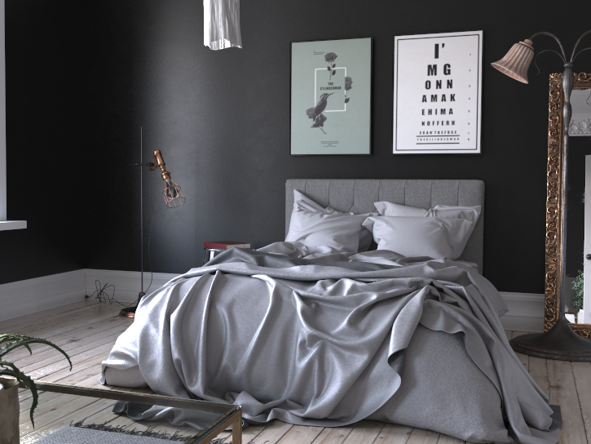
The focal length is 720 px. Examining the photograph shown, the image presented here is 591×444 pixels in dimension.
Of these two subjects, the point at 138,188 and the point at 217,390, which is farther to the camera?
the point at 138,188

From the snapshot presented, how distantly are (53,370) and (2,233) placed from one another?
7.05ft

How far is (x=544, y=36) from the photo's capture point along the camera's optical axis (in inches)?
244

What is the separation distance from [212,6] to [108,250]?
4.94 metres

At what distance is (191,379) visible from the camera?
4006mm

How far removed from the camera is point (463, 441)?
3.60 metres

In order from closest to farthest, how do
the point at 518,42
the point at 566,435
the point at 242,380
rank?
the point at 566,435, the point at 242,380, the point at 518,42

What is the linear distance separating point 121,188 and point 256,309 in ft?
12.4

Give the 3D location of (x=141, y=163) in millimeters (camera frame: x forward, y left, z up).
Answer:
(6784, 1460, 552)

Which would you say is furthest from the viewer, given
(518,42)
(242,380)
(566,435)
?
(518,42)

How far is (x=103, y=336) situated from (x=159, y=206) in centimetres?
190

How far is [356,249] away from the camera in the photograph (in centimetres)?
616

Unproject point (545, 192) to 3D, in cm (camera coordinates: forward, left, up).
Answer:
(624, -212, 25)

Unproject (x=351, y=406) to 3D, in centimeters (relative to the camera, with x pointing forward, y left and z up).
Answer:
(384, -30, -97)

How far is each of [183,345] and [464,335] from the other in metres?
1.55

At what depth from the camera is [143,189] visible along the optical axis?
24.4ft

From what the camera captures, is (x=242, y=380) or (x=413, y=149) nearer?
(x=242, y=380)

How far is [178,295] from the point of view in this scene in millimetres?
4397

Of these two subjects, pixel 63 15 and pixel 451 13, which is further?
pixel 63 15

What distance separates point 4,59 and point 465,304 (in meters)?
4.50

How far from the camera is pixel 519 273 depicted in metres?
6.34

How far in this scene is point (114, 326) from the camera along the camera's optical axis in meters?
6.27

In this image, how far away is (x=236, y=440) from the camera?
2.24 meters
